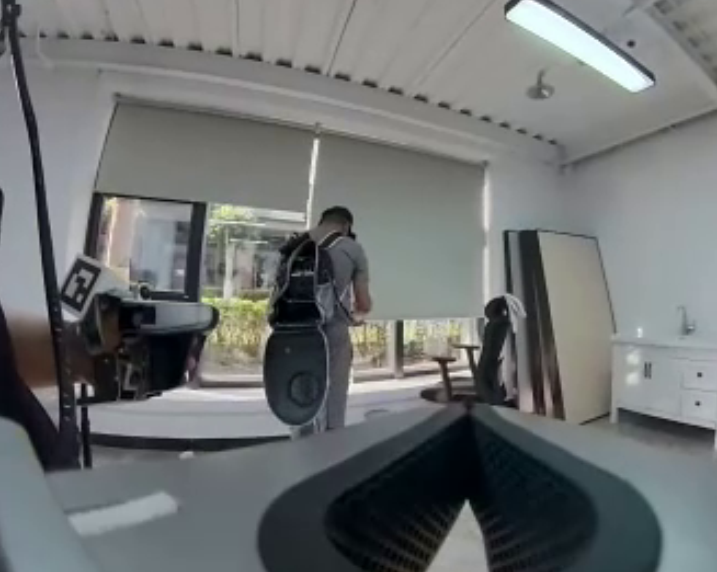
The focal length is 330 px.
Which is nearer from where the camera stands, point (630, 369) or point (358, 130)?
point (630, 369)

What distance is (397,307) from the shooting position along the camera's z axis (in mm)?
3029

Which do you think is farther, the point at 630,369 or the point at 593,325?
the point at 593,325

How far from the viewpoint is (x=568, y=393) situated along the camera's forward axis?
2424mm

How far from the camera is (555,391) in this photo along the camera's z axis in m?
2.485

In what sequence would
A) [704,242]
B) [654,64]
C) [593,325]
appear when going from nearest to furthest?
[654,64]
[704,242]
[593,325]

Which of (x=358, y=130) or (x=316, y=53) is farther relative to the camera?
(x=358, y=130)

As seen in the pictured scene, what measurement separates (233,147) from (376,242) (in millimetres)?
1461

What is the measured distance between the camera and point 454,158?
10.424ft

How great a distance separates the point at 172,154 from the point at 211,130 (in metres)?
0.377

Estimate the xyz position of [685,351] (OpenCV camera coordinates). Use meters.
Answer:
(2.320, 0.592, 1.649)

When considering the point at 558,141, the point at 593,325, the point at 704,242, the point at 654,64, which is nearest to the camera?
the point at 654,64

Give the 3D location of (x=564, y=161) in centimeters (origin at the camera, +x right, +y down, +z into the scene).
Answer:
(234.8, -147.4, 316.3)

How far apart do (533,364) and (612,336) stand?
0.785 meters

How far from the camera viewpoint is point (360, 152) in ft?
9.689

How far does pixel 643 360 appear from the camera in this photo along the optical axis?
2.003 m

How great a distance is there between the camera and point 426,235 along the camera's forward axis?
3.093 meters

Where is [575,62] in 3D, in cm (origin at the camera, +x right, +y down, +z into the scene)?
(151.8, -170.0, 175.8)

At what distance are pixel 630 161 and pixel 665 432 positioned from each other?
8.749 ft

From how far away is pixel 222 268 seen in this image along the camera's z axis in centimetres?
284.1

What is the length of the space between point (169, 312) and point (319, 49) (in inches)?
102.74

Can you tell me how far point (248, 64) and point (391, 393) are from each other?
2.903 m

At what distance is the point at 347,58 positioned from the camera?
2297mm
